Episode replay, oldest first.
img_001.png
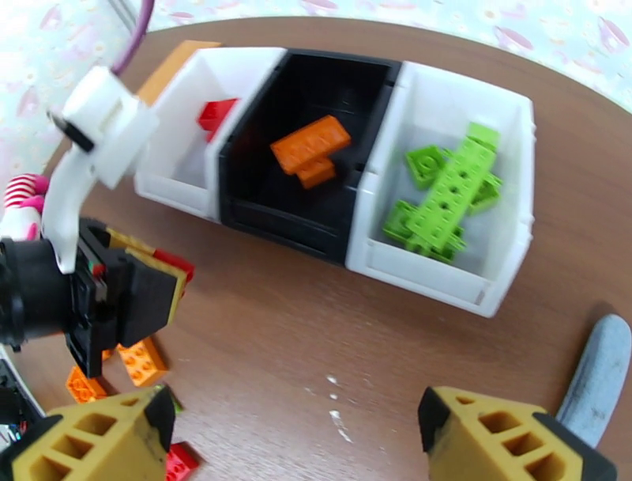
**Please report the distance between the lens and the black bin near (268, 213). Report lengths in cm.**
around 26.2 centimeters

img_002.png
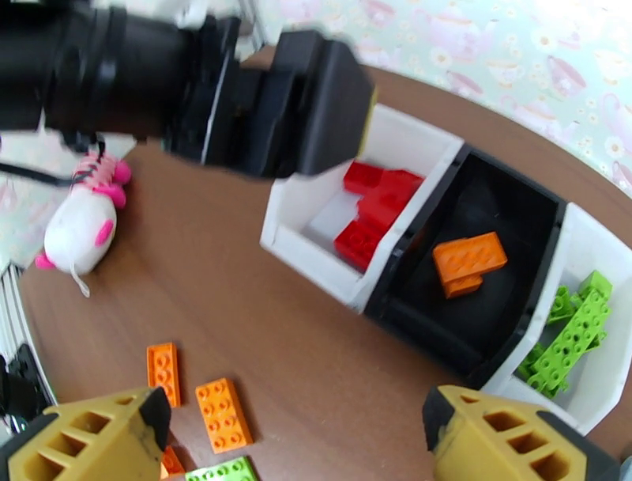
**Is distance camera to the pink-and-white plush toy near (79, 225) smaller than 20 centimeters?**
no

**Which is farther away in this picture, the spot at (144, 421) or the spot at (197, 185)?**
the spot at (197, 185)

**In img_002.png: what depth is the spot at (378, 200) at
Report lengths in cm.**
around 31.5 centimeters

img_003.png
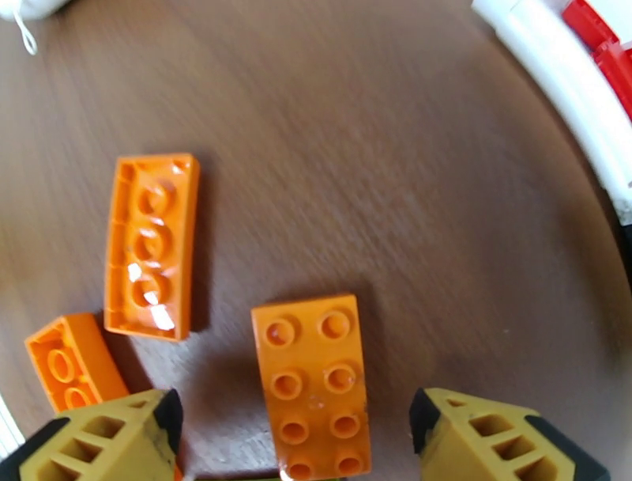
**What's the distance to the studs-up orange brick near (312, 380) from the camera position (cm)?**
around 9.4 centimeters

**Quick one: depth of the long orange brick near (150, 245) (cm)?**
around 10.9 centimeters

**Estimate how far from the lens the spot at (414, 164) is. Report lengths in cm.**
around 11.9 centimeters

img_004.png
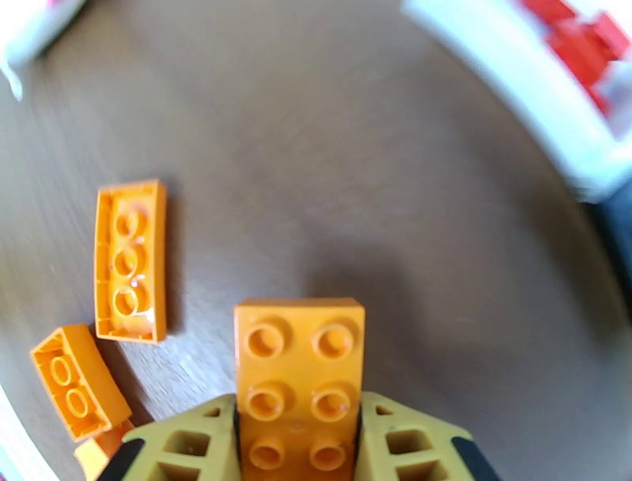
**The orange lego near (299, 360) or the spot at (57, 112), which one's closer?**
the orange lego near (299, 360)

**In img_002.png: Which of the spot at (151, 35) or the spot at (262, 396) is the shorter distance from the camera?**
the spot at (151, 35)

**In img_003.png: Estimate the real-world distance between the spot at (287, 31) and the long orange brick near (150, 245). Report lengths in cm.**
around 10.8 centimeters

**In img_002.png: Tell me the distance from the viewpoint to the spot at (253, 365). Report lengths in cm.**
around 29.1 centimeters

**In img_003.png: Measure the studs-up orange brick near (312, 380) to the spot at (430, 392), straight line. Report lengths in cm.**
around 3.6 centimeters

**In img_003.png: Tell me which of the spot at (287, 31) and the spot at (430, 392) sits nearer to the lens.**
the spot at (430, 392)

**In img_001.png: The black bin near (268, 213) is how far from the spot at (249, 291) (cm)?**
around 7.6 centimeters

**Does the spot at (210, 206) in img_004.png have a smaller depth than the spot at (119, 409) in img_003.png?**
no

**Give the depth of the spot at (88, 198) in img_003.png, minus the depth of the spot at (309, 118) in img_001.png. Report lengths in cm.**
-22.1 centimeters

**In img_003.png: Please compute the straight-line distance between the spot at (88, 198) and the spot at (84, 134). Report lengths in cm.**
around 3.4 centimeters

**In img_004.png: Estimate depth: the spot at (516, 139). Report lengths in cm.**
around 13.0 centimeters

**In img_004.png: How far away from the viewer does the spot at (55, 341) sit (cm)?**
around 11.1 centimeters

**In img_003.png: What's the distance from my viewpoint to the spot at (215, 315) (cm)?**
around 11.7 centimeters

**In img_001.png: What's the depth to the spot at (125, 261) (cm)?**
around 16.2 centimeters

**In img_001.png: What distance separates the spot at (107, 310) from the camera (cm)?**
around 15.0 centimeters

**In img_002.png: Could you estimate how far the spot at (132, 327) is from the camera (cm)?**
around 33.4 centimeters

